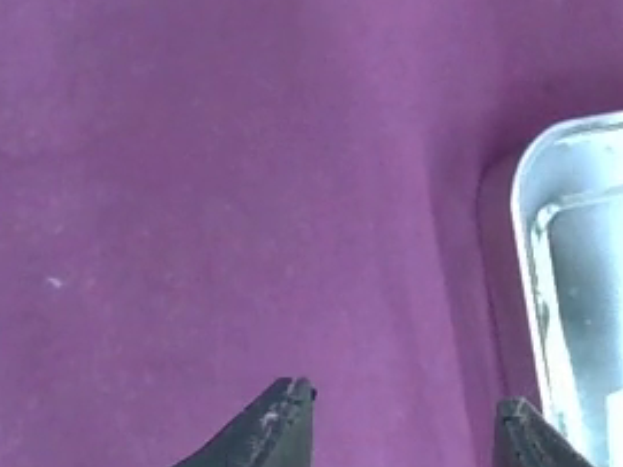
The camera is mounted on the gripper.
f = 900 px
Relative to the camera, pixel (x=256, y=426) sits at a depth of 5 in.
Looking through the camera, pixel (x=541, y=346) is about 13 in away.
From the viewpoint of this photo, pixel (x=541, y=291) is 15 in away.
Looking through the camera, pixel (x=116, y=95) is about 13 in away.
Pixel (x=348, y=408) appears at a camera distance of 14 in.
